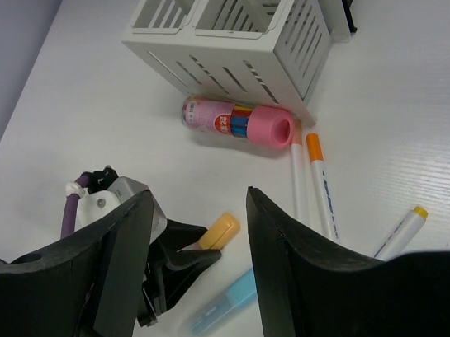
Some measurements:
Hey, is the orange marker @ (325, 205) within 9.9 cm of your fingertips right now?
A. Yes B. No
B. No

